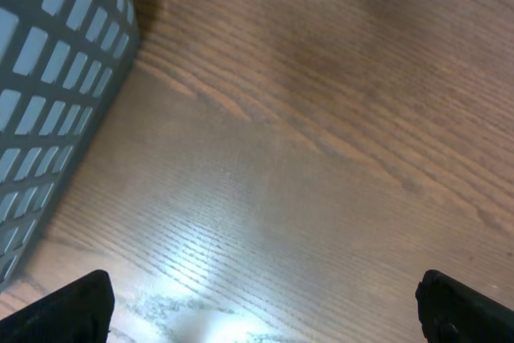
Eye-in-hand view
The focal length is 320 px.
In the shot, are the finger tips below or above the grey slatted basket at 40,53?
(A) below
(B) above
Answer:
(A) below
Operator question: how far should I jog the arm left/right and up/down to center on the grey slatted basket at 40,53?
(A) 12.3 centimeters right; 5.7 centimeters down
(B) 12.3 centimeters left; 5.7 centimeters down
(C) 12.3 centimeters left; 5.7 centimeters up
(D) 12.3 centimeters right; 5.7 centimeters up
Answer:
(C) 12.3 centimeters left; 5.7 centimeters up
